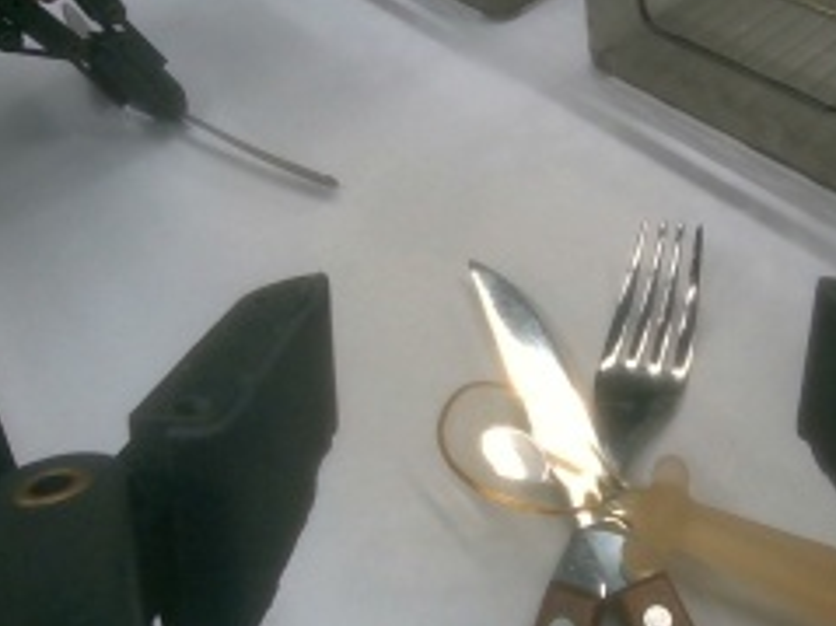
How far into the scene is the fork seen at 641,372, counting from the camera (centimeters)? It's 21.0 cm away.
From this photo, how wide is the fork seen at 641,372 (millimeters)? The fork seen at 641,372: about 24 mm.
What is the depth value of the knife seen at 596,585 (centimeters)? Around 17.0 cm.
